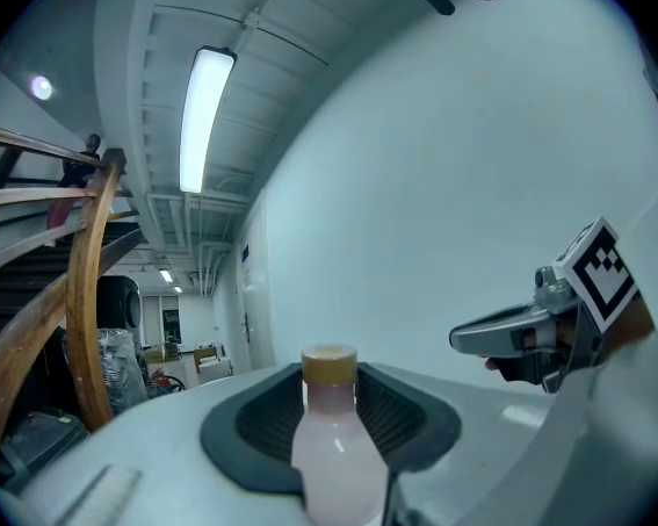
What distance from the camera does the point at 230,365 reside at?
2.811 meters

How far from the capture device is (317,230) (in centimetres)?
76.0

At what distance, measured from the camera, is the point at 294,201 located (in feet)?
3.057

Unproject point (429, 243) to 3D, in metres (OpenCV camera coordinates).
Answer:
(0.248, -0.052, 0.401)

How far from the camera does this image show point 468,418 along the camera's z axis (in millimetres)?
260

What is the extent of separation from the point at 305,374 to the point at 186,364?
5488 millimetres

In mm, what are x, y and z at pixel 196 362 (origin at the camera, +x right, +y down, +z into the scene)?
(-2908, 2130, 2948)

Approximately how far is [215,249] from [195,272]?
1462mm

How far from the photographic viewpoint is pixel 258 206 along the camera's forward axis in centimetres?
139.4

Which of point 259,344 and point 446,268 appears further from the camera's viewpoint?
point 259,344

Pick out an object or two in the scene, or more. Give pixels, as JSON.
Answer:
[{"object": "small container", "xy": [333, 466]}]

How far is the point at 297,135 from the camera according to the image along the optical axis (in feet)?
3.128

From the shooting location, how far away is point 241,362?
2.013 meters

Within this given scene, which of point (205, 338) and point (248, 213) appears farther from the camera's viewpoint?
point (205, 338)

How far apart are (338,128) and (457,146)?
0.527 metres

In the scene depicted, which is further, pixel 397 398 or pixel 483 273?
pixel 483 273

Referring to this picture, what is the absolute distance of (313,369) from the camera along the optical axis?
8.1cm

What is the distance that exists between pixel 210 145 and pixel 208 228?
1176mm
